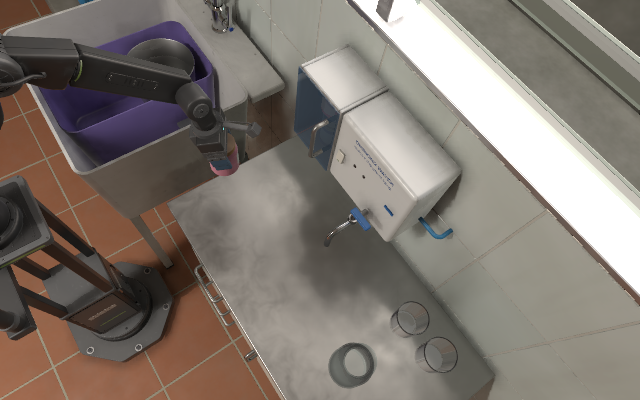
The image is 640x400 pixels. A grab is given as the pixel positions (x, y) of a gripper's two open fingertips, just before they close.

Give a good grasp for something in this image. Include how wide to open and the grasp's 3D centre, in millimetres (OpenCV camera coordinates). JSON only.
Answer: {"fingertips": [[417, 341], [433, 378]], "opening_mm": 87, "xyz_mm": [249, 377, 988]}

